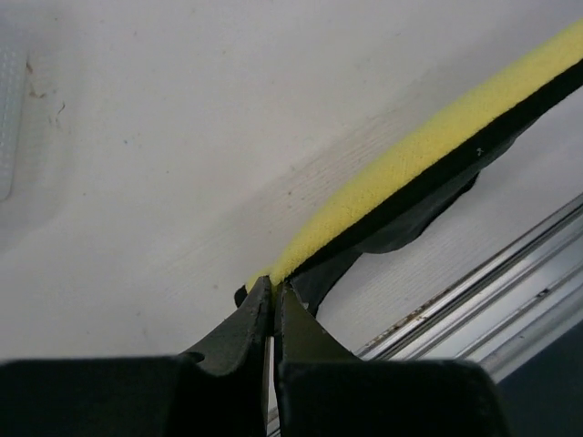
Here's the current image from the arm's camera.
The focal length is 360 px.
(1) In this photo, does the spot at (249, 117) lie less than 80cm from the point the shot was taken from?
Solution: Yes
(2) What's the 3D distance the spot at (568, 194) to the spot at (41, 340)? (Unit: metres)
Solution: 0.623m
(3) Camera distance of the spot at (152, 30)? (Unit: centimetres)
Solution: 42.6cm
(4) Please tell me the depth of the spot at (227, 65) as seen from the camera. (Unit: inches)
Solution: 16.6in
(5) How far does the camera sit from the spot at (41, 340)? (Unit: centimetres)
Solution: 39.9cm
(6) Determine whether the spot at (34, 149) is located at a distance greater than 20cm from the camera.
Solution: Yes
